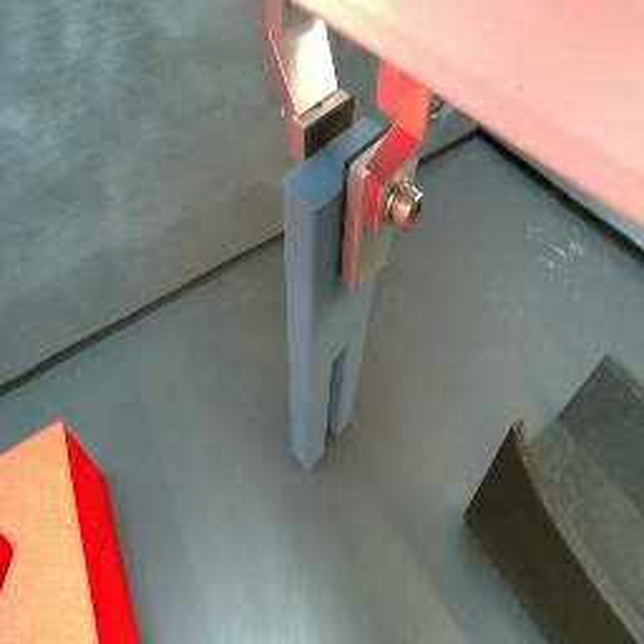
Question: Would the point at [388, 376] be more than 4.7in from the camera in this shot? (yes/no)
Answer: Yes

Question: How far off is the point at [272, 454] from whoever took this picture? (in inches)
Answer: 9.5in

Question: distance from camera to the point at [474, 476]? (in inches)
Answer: 9.0in

